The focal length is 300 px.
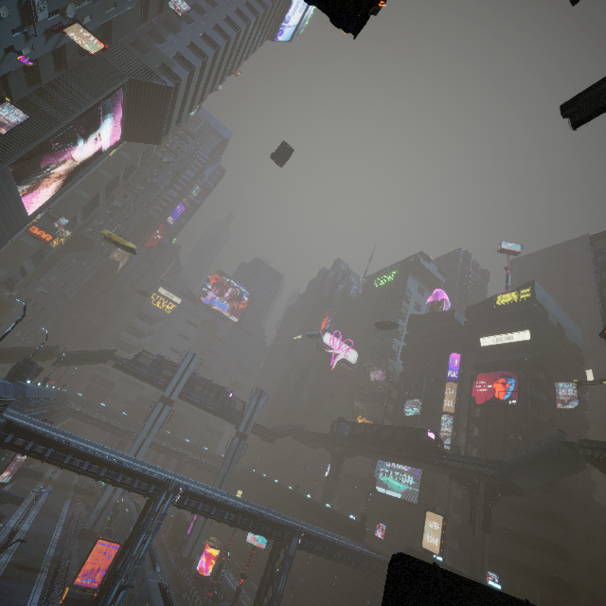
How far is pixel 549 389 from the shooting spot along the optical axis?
143ft

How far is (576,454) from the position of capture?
26.9 metres

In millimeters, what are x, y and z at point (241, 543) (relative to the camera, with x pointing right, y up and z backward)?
(-11527, -45482, -57188)

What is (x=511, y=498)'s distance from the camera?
1474 inches

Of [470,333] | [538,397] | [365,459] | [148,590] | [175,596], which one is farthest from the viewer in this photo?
[365,459]

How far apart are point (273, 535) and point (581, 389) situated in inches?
2115

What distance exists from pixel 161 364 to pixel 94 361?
942cm

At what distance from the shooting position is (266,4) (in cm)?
4528

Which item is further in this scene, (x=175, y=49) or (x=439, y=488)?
(x=439, y=488)

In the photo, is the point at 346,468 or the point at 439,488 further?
the point at 346,468

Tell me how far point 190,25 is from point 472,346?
62862mm

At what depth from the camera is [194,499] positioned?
2689 cm

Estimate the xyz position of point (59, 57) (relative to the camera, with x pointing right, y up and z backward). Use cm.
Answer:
(-2121, 2138, -2636)

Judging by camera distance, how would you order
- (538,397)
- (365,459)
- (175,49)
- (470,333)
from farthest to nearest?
(365,459) → (470,333) → (538,397) → (175,49)

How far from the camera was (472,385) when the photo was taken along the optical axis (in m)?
47.8

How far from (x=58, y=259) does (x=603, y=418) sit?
420 feet

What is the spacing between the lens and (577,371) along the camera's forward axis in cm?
5078

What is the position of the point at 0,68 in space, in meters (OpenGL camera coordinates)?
(-19.97, 15.47, -20.00)

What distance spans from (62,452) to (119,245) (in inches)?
975

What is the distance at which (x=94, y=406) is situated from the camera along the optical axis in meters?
75.6

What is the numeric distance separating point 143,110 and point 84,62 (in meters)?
6.56

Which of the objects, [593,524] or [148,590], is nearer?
[148,590]

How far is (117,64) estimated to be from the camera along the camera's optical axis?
30.2 metres
